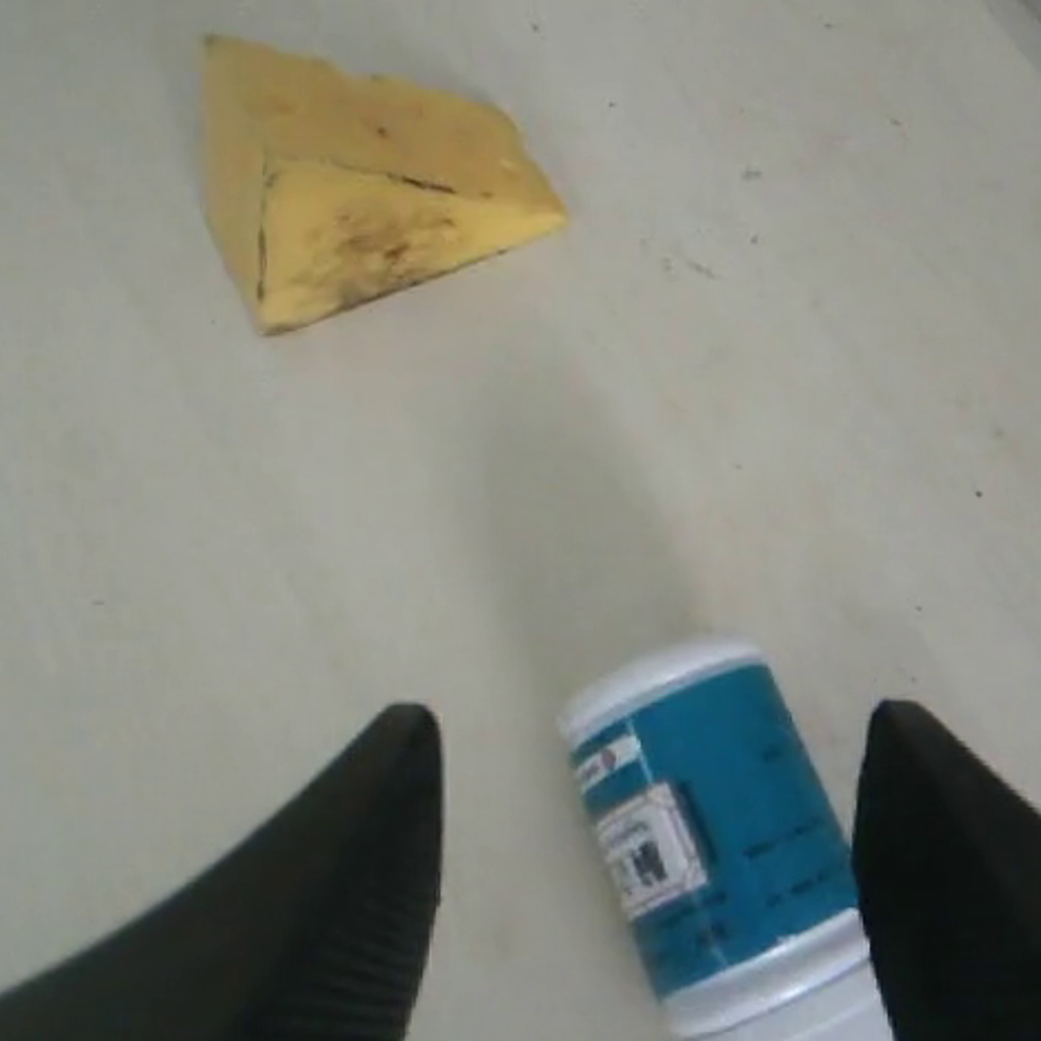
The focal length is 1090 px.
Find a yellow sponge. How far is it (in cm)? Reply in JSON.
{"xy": [350, 187], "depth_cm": 20.3}
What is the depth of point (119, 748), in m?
0.193
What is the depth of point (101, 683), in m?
0.197
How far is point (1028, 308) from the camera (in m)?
0.238
